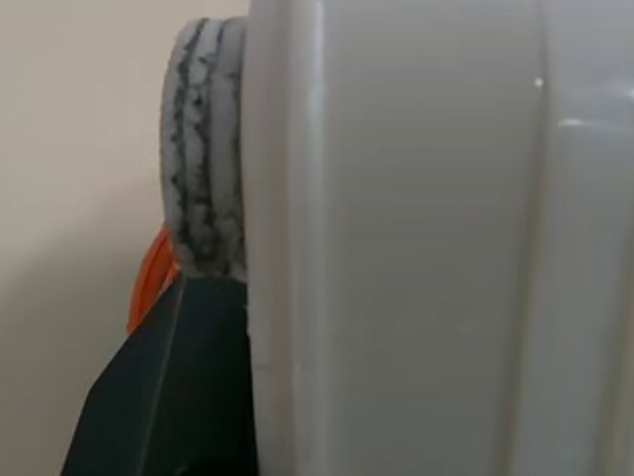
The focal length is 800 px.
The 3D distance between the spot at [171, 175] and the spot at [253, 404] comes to 1.9 cm.
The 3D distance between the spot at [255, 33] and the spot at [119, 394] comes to 3.2 cm.
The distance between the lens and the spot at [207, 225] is 6.3 cm.
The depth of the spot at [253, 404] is 6.4 cm.
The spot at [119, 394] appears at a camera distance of 6.7 cm.
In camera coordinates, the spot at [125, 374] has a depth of 6.8 cm.
